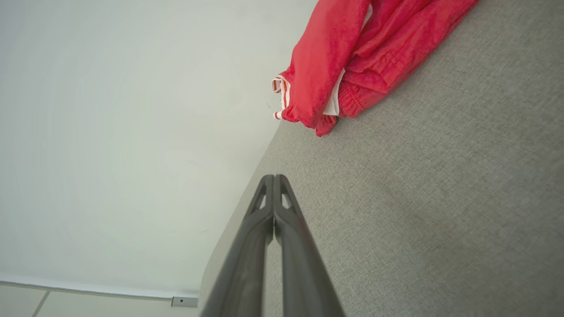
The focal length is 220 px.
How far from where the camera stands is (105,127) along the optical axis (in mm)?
550

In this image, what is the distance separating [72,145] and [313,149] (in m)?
0.668

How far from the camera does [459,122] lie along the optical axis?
0.135 m

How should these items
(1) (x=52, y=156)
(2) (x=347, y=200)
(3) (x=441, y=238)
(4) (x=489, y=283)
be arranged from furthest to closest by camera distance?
(1) (x=52, y=156) → (2) (x=347, y=200) → (3) (x=441, y=238) → (4) (x=489, y=283)

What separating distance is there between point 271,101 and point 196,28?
23.7 cm

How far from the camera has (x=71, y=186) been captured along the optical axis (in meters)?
0.632

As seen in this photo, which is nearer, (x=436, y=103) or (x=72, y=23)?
(x=436, y=103)

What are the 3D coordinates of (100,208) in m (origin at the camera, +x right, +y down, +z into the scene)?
(-0.585, 0.164, 0.687)

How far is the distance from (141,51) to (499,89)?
597mm

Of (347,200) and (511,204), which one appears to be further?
(347,200)

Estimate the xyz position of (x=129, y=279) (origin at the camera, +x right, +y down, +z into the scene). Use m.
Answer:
(-0.649, 0.527, 0.910)

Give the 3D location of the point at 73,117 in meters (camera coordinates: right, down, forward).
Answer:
(-0.515, -0.101, 0.520)

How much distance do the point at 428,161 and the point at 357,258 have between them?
0.301 ft

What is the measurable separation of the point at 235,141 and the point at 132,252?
627 millimetres

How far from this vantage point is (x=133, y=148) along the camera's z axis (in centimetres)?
59.5

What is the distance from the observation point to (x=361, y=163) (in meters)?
0.194

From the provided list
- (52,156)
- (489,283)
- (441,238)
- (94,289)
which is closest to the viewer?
(489,283)

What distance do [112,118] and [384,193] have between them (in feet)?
2.109

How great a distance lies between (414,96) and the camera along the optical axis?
166 millimetres

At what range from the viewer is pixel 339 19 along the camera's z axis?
0.187 m

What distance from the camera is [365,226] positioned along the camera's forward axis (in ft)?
0.572

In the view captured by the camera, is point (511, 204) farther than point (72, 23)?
No

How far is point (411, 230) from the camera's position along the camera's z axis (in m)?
0.143
